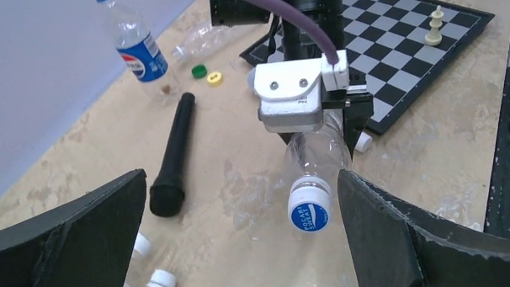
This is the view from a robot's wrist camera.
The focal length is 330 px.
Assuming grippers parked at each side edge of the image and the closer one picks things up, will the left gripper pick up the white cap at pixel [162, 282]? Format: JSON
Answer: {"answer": "yes"}
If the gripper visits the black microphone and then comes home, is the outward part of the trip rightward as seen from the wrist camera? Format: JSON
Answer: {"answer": "no"}
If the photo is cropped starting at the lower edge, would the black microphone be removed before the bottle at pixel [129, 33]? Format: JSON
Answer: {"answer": "yes"}
